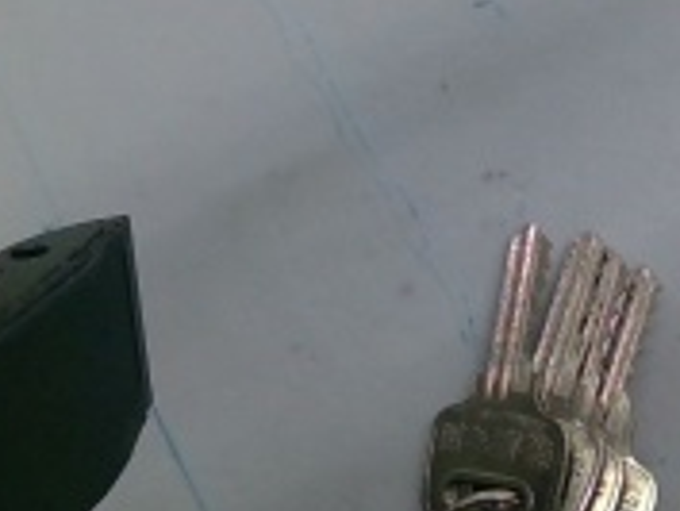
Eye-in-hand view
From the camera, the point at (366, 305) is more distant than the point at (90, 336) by six centimetres.
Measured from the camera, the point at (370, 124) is sixteen centimetres away.
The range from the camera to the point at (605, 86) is fifteen centimetres.
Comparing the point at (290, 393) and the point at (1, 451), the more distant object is the point at (290, 393).
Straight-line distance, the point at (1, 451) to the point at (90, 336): two centimetres.
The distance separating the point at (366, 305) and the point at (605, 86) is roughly six centimetres.
